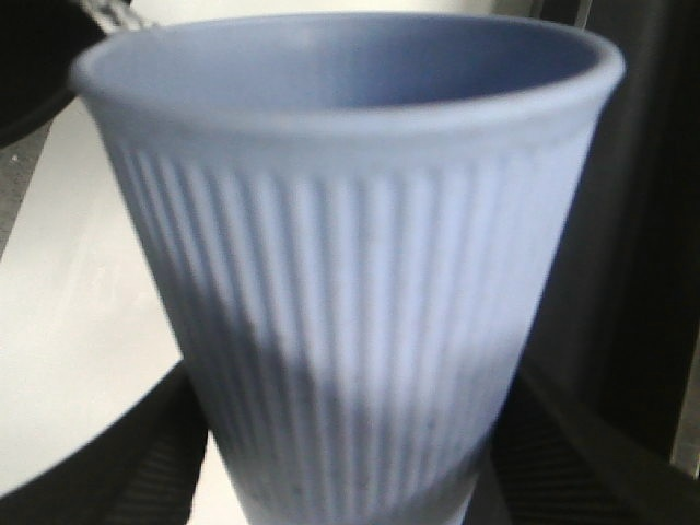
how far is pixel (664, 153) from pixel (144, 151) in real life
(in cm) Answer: 36
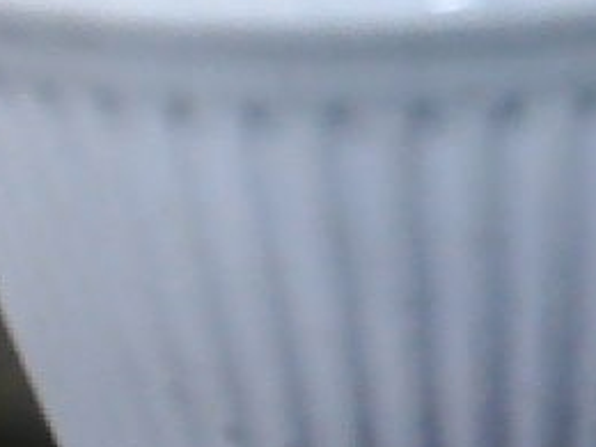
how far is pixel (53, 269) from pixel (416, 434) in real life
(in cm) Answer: 2
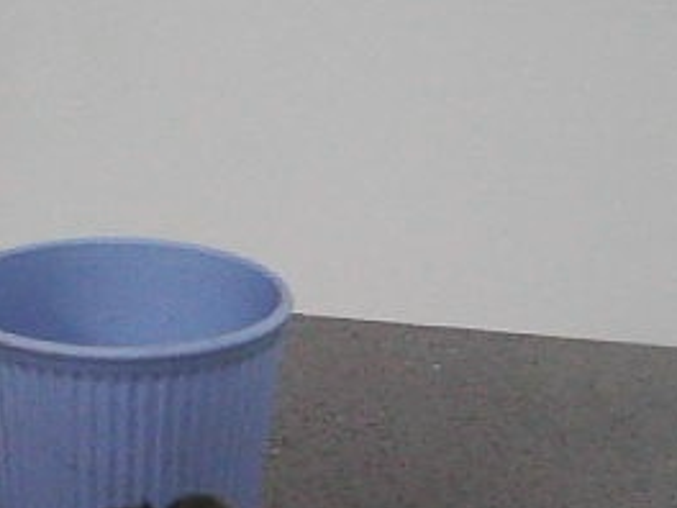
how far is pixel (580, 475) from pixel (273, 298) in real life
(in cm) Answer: 21
